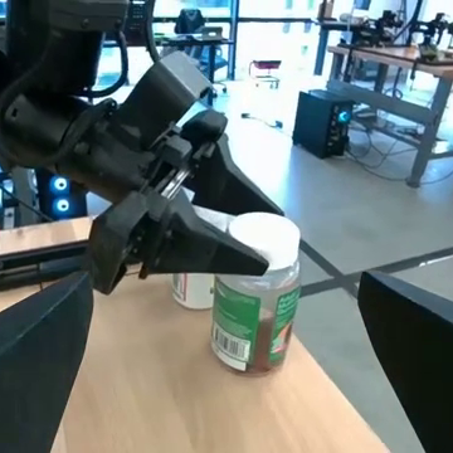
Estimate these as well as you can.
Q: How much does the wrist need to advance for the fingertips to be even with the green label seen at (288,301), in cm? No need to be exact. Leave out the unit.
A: 15
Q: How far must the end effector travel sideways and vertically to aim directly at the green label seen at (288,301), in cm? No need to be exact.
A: right 5 / down 10
